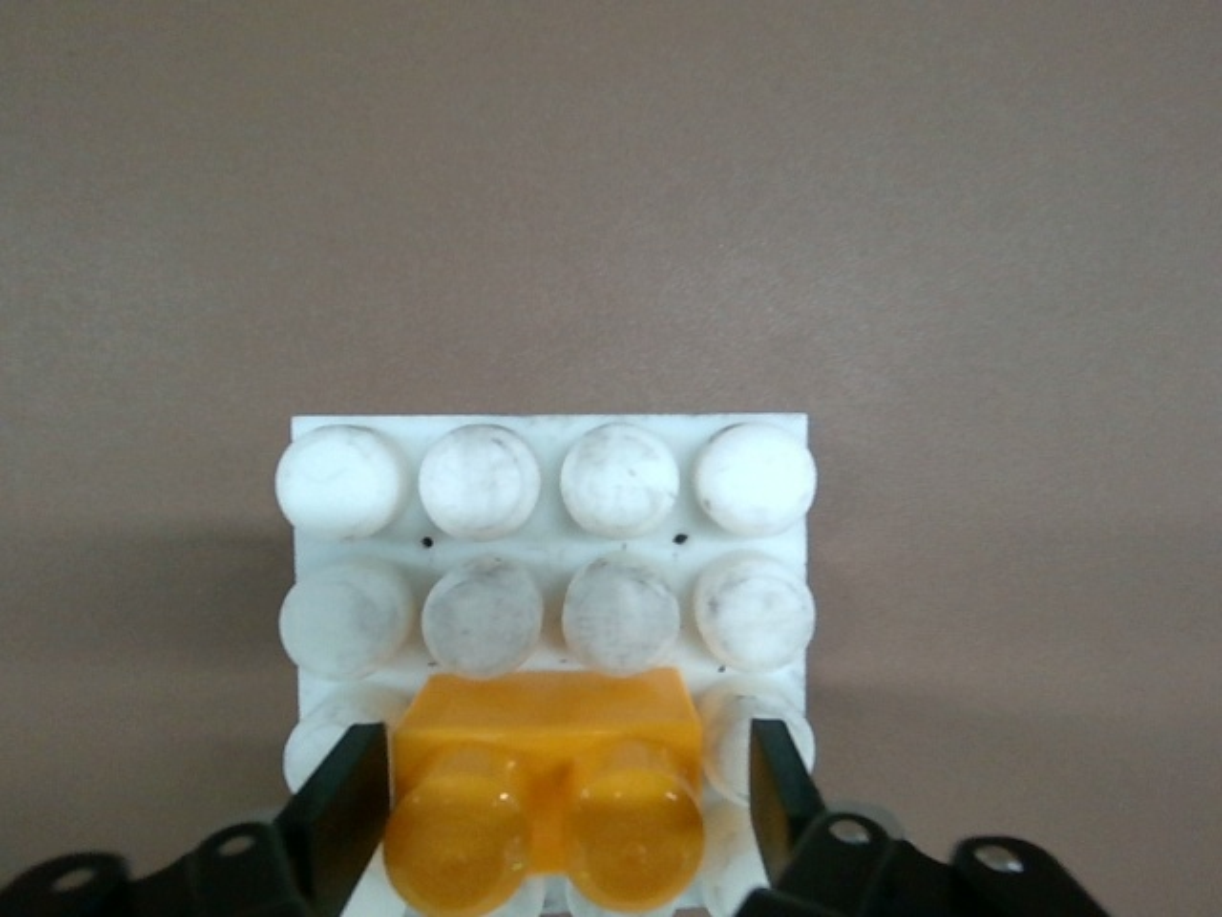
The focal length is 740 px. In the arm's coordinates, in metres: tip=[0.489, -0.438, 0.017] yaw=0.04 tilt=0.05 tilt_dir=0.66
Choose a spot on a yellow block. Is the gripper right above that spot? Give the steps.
Yellow block: pixel (541, 793)
Spot straight below the gripper: (570, 746)
Offset right in the picture ≈ -0.006 m
Offset up in the picture ≈ 0.000 m
Picture right, in the arm's axes = (cos(yaw), sin(yaw)) = (cos(0.04), sin(0.04)) = (0.999, 0.040)
Picture up, in the arm's axes = (-sin(yaw), cos(yaw)) = (-0.040, 0.999)
Move = offset right × picture right + offset up × picture up = -0.006 × (0.999, 0.040) + 0.000 × (-0.040, 0.999) = (-0.006, 0.000) m
Target = tip + move = (0.489, -0.438) + (-0.006, 0.000) = (0.483, -0.438) m
Length of the move = √((-0.006)² + 0.000²) = 0.006 m
Lined up (within 0.02 m)? 0.006 < 0.02, so yes
